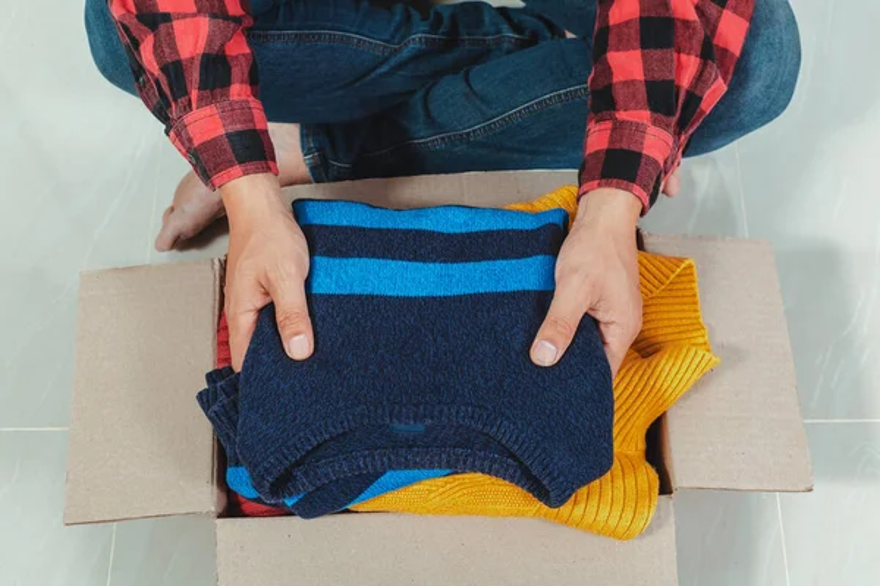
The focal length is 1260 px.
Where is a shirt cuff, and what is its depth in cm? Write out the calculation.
Location: (225, 141)
Edge pixels: (169, 136), (272, 147)
Size in pixels = sqrt((272 - 169)**2 + (147 - 136)**2) = 104 px
True size ~ 8.7 cm
Depth = focal length * true size / size in pixels = 1260 * 8.7 / 104 = 105.4 cm
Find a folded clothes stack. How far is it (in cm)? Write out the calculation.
Location: (453, 377)
Edge pixels: (198, 399), (713, 364)
Size in pixels = sqrt((713 - 198)**2 + (399 - 364)**2) = 516 px
True size ~ 41.2 cm
Depth = focal length * true size / size in pixels = 1260 * 41.2 / 516 = 100.6 cm
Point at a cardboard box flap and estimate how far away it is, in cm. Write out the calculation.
Location: (141, 393)
Edge pixels: (129, 516), (156, 267)
Size in pixels = sqrt((156 - 129)**2 + (516 - 267)**2) = 250 px
True size ~ 22.6 cm
Depth = focal length * true size / size in pixels = 1260 * 22.6 / 250 = 113.9 cm
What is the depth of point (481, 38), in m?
1.348
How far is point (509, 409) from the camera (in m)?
0.970
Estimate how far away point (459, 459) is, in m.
0.987
